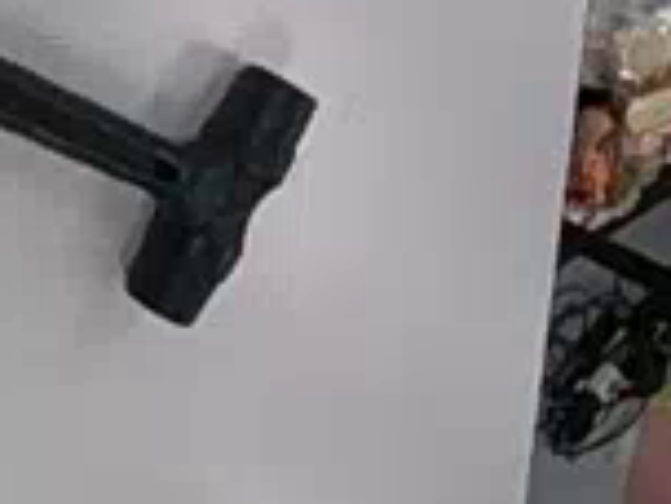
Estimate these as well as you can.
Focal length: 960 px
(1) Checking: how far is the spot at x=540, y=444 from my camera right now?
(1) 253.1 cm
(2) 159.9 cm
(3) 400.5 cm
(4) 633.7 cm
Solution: (1) 253.1 cm
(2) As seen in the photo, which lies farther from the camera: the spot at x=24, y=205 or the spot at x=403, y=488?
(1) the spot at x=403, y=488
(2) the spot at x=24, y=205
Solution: (1) the spot at x=403, y=488
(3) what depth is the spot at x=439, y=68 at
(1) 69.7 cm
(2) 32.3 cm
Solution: (2) 32.3 cm
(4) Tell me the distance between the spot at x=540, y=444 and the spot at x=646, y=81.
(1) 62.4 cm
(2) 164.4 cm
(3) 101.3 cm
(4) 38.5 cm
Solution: (3) 101.3 cm
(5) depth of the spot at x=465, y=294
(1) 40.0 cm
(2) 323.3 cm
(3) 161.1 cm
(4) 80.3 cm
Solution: (1) 40.0 cm
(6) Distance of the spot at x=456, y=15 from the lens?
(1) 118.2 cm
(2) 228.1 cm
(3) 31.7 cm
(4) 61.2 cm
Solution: (3) 31.7 cm
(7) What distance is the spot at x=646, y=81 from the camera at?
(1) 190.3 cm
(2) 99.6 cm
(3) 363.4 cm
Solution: (1) 190.3 cm
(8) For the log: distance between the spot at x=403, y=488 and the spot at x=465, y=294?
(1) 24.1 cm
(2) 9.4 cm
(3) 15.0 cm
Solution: (2) 9.4 cm
